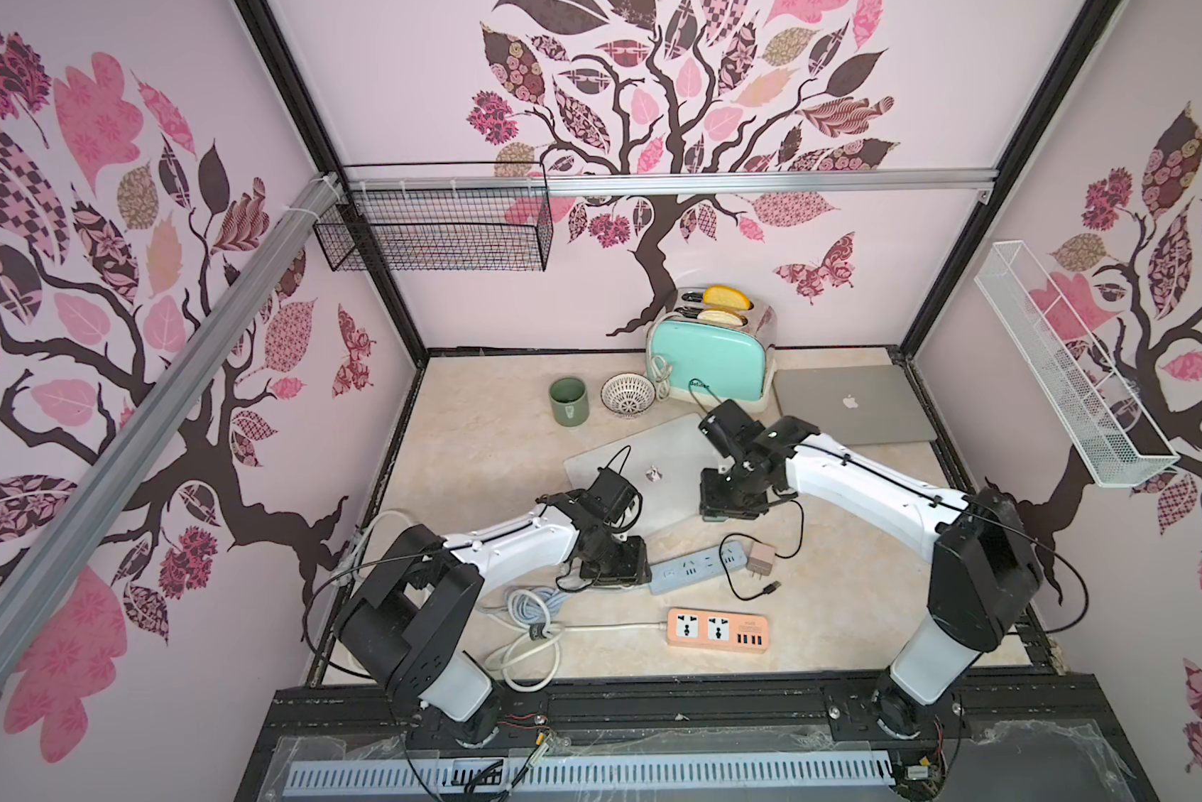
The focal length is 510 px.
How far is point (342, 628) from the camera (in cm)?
46.1
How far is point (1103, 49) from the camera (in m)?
0.762
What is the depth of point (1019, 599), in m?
0.474
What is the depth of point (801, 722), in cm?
75.5
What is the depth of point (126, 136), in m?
0.567
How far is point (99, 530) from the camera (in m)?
0.500
